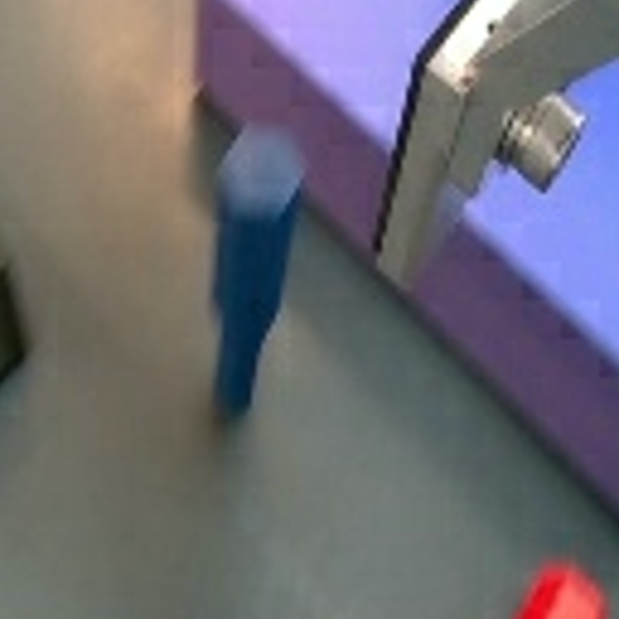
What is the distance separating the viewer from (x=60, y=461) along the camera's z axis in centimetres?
26.2

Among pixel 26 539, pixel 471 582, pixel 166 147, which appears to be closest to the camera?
pixel 26 539

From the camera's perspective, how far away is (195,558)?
0.258 metres

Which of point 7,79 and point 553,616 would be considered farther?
point 7,79

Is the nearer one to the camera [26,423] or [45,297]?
[26,423]

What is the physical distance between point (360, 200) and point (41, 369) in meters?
0.132

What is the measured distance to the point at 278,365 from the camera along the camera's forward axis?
292 mm

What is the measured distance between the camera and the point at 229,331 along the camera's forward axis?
23.8 cm

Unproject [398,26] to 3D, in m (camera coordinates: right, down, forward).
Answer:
(0.035, -0.084, 0.298)

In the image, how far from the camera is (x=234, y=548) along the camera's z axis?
0.261m

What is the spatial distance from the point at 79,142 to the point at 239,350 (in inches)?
4.89

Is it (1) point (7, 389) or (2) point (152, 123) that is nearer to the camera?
(1) point (7, 389)

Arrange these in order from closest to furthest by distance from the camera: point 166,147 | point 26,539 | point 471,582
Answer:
point 26,539
point 471,582
point 166,147

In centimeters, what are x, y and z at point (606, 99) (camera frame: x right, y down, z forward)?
(11.1, -6.0, 29.9)

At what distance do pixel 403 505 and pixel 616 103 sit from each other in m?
0.139

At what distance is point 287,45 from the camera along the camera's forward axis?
286 millimetres

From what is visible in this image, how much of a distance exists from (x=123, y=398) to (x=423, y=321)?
0.394 feet

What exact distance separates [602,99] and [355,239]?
0.100 meters

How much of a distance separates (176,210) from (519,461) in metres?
0.151

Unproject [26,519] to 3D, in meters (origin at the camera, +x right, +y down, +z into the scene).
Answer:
(-0.097, 0.054, 0.252)

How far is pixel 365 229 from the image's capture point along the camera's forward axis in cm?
30.4

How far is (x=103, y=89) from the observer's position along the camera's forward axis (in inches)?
13.06

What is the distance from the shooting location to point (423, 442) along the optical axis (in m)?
0.289
